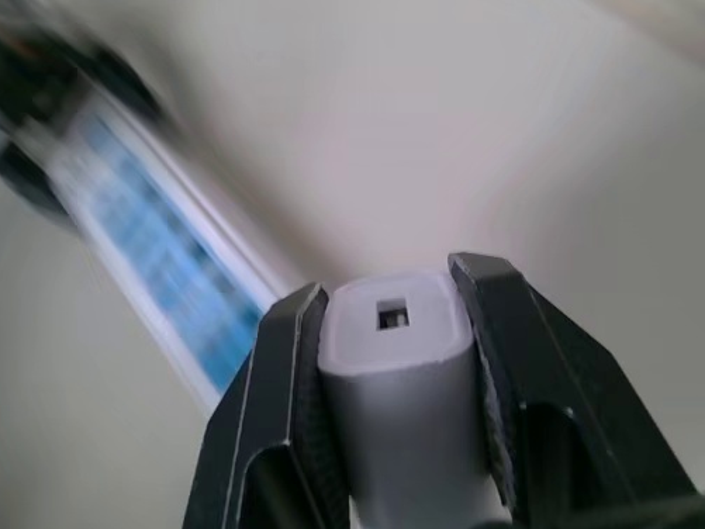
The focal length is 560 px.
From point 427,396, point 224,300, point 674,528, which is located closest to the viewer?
point 674,528

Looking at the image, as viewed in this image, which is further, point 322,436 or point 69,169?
point 69,169

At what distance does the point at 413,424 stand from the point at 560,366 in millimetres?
21

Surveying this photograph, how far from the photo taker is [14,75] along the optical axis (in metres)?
0.241

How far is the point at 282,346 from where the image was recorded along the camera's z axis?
75mm

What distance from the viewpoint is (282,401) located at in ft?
0.217

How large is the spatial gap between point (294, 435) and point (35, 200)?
261 millimetres

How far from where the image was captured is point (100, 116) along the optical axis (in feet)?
0.864

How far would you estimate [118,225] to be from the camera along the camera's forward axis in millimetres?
243

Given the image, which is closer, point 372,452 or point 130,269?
point 372,452

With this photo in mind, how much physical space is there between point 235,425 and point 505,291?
3.9cm

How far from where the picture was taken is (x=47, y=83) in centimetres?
25.2

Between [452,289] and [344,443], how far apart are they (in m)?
0.029

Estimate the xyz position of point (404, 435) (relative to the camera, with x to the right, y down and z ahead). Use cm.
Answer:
(0.7, 2.3, 7.5)

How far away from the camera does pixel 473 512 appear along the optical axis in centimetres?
8.3

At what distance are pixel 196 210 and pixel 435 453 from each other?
17.4cm

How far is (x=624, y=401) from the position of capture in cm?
6.3

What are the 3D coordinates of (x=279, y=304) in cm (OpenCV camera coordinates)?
(-1.2, 0.6, 8.8)

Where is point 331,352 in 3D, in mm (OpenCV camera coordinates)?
(-3, 12, 78)

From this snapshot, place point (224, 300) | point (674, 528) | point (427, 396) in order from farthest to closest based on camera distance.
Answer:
1. point (224, 300)
2. point (427, 396)
3. point (674, 528)

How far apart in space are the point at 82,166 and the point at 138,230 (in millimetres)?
60

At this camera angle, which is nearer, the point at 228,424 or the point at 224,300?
the point at 228,424

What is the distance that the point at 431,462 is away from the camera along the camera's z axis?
7.7cm
